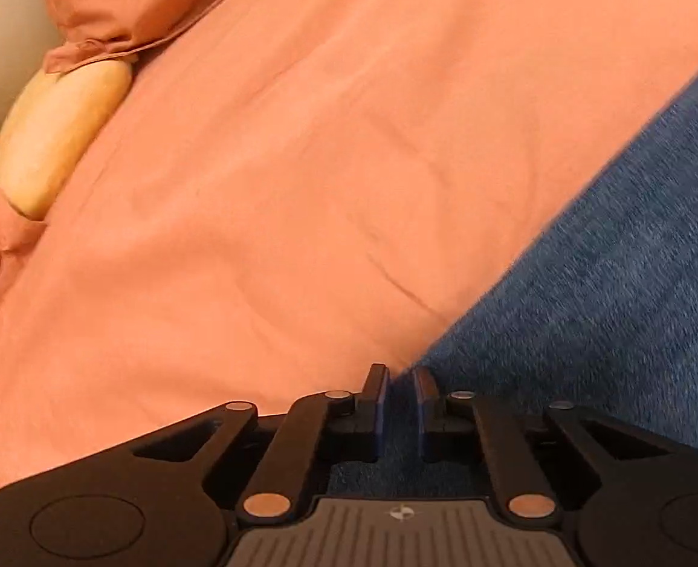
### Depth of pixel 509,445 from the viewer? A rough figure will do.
8 centimetres

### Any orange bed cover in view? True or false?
true

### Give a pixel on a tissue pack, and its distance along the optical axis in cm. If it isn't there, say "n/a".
n/a

